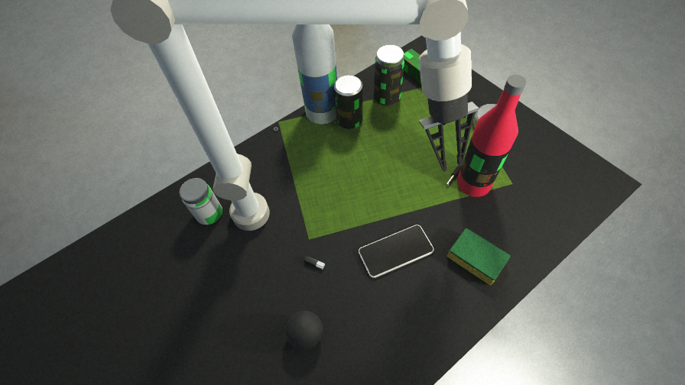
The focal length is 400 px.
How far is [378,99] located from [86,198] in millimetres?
1473

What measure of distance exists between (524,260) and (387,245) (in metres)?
0.276

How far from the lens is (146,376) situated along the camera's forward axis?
0.726m

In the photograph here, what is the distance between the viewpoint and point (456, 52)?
564 mm

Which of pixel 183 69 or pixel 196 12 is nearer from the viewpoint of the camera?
pixel 196 12

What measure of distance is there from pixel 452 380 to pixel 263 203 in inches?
36.77

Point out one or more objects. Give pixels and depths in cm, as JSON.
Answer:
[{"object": "sponge", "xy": [478, 256], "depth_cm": 78.2}, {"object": "plug", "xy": [314, 262], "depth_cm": 81.4}, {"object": "jar", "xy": [200, 201], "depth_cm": 80.8}, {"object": "phone", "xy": [395, 250], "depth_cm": 82.2}]

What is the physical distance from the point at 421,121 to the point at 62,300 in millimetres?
783

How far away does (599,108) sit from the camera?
192.9cm

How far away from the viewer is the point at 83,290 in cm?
81.7

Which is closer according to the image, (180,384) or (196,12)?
(196,12)

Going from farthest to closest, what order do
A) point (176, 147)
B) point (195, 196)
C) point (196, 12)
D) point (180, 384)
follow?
point (176, 147) > point (195, 196) > point (180, 384) > point (196, 12)

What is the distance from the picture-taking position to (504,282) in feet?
2.578

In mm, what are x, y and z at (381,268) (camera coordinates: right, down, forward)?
(79, 152, 804)

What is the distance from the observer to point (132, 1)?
424 mm

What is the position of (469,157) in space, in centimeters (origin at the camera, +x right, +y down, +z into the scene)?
(25.6, -7.0, 81.0)

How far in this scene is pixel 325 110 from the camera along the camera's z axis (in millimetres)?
983

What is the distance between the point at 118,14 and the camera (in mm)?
438
